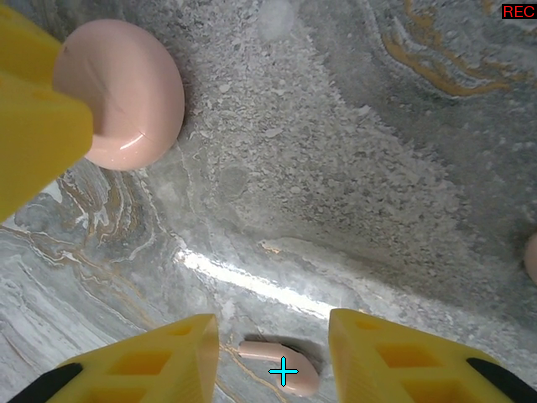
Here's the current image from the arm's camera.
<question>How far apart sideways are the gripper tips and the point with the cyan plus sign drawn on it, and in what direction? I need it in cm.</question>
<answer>The TCP must translate sideways to align with the point with the cyan plus sign drawn on it, by 0.4 cm to the right.</answer>
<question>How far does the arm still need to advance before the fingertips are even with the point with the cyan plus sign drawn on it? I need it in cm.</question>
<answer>The forward distance from the fingertips along the approach axis to the point with the cyan plus sign drawn on it is 1.1 cm.</answer>
